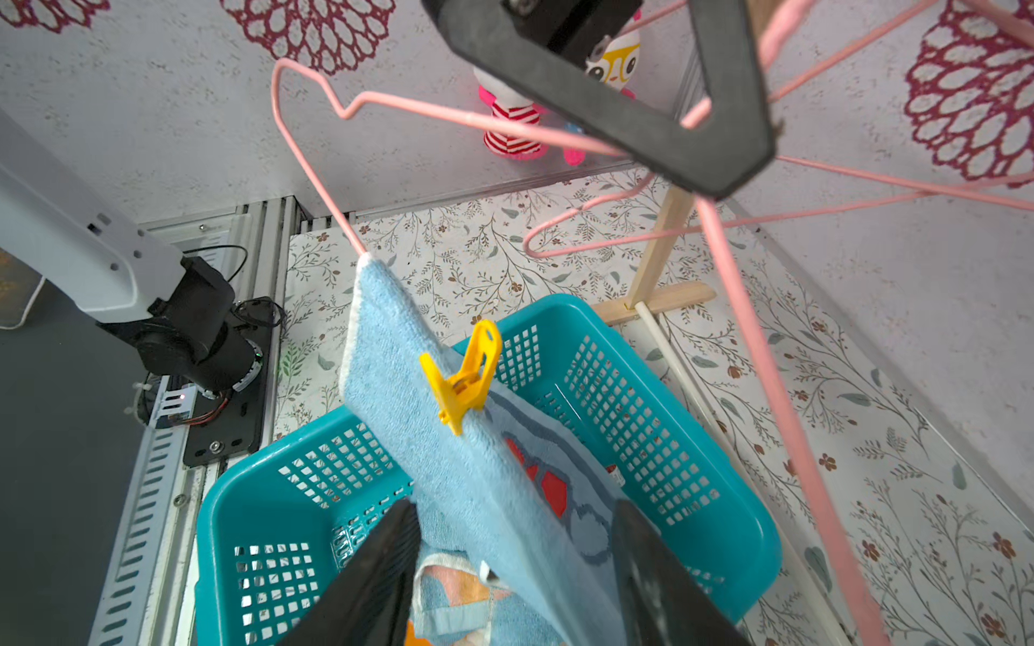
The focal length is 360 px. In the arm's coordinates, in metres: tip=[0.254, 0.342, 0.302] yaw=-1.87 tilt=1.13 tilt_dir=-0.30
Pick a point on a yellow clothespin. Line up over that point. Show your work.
Yellow clothespin: at (472, 378)
Where the gripper would land: (512, 585)
Offset right in the image ≈ -0.017 m
Offset up in the image ≈ 0.047 m
Image right, in the arm's axes = (cos(yaw), sin(yaw)) = (cos(-1.87), sin(-1.87)) = (-0.295, -0.956)
Image up, in the arm's axes = (-sin(yaw), cos(yaw)) = (0.956, -0.295)
Move = offset right × image right + offset up × image up = -0.017 × (-0.295, -0.956) + 0.047 × (0.956, -0.295) = (0.050, 0.002) m
Goal = tip + move = (0.254, 0.342) + (0.050, 0.002) = (0.304, 0.344) m
Length of the move = √(0.050² + 0.002²) = 0.050 m
Already lined up (within 0.02 m)? 0.050 ≥ 0.02, so no
